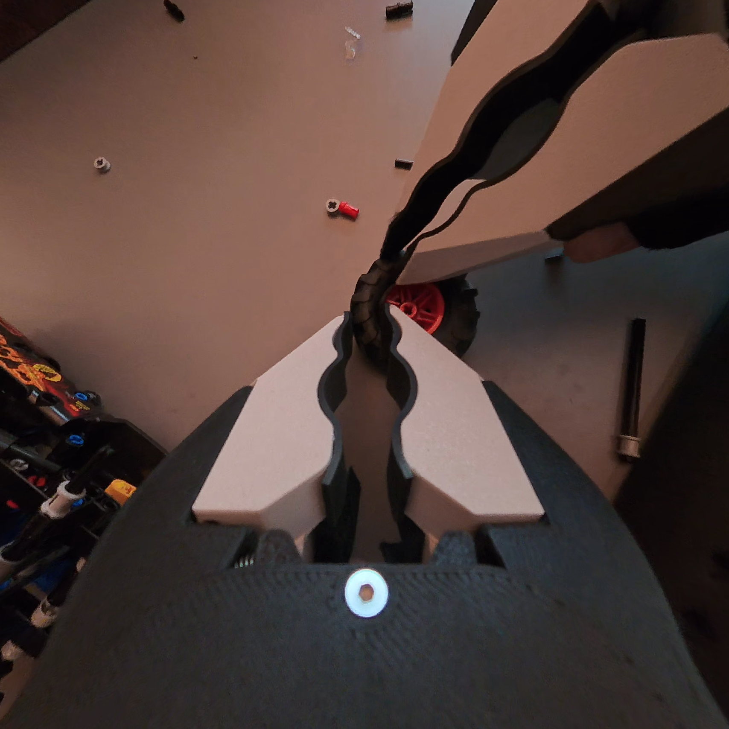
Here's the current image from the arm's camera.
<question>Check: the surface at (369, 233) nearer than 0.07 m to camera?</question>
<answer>No</answer>
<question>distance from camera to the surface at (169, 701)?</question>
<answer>4.2 cm</answer>
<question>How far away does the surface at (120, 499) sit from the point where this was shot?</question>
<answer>14.1 cm</answer>
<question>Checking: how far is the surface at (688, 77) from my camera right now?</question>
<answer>6.5 cm</answer>
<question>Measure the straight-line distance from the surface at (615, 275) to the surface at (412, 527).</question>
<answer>14.8 cm</answer>
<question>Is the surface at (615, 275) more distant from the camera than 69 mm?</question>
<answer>Yes</answer>
